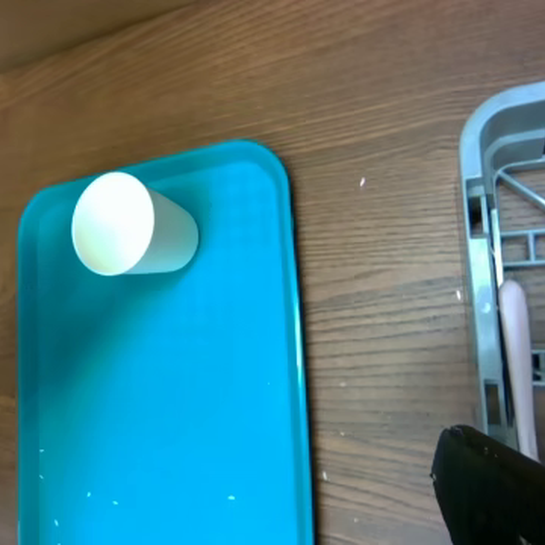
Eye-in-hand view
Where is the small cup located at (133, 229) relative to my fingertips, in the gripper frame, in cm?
Left: 5.2 cm / down: 4.9 cm / forward: 26.1 cm
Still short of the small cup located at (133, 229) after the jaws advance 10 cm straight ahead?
Yep
